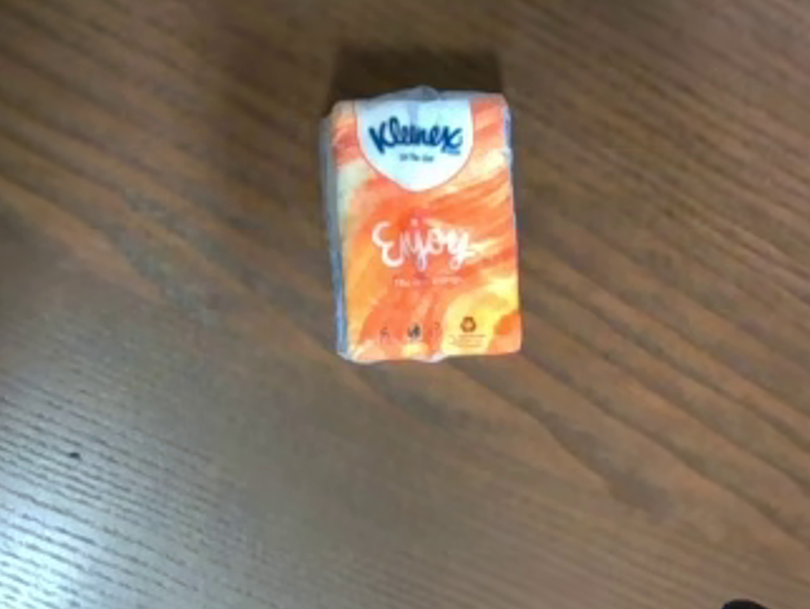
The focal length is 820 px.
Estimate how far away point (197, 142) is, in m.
0.251
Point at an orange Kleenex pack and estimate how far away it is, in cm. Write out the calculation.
Position in the image: (418, 142)
Endpoints: (414, 92), (428, 358)
Span in the image = sqrt((428 - 414)^2 + (358 - 92)^2) = 266 px
Physical span ≈ 7.5 cm
Distance from the camera = focal length * physical span / span in the image = 820 * 7.5 / 266 = 23.1 cm
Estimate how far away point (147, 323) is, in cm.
25.5
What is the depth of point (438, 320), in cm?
23.3
